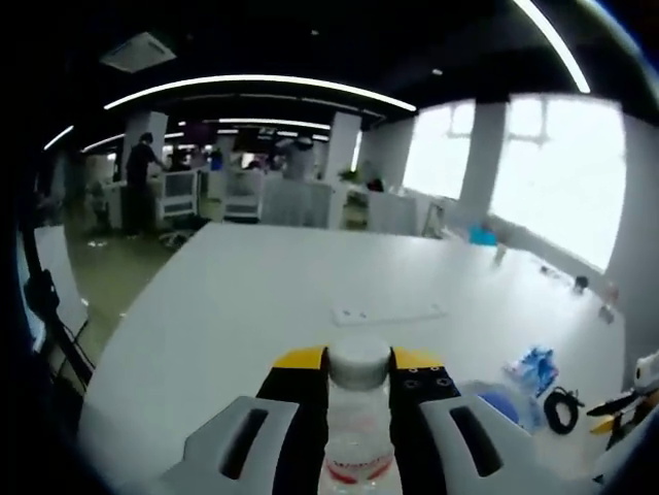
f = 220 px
(1) Say the depth of the white table at pixel (257, 299).
Solution: Approx. 0.42 meters.
(2) Is pixel (390, 91) in excess of 1.3 meters from the lens?
Solution: Yes.
(3) whether pixel (402, 240) is farther from the viewer than pixel (365, 117)
Solution: No.
(4) For this image, determine the depth of pixel (538, 242).
Solution: Approx. 1.72 meters.
(5) the camera and pixel (529, 198) less than 1.3 meters apart?
Solution: No.
(6) How far back from pixel (247, 284) is pixel (306, 178) along the optical axis?
Solution: Approx. 2.00 meters.
